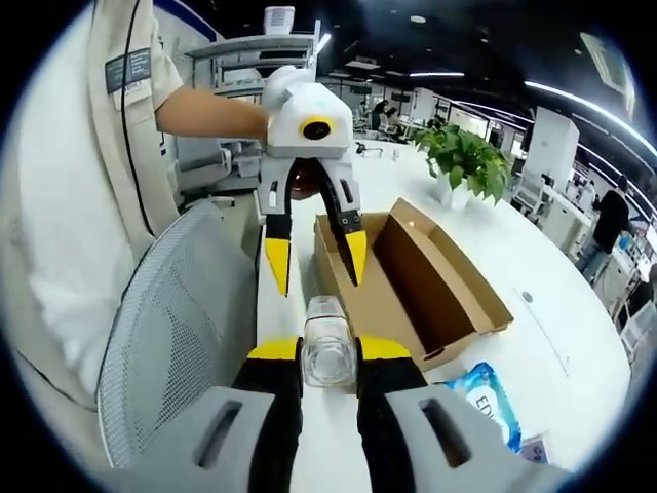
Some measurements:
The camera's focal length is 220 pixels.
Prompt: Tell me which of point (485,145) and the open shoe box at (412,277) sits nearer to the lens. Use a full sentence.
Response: Looking at point (485,145) and the open shoe box at (412,277), what sits nearer the lens is the open shoe box at (412,277).

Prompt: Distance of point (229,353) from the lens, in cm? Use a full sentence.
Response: The camera is separated from point (229,353) by 25.6 centimeters.

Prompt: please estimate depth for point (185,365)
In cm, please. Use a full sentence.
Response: In camera coordinates, point (185,365) has a depth of 17.2 centimeters.

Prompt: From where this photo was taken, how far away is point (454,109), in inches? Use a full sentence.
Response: Point (454,109) lies at roughly 176.3 inches from the camera.

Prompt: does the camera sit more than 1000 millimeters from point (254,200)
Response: yes

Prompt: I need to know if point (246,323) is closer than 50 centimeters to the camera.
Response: yes

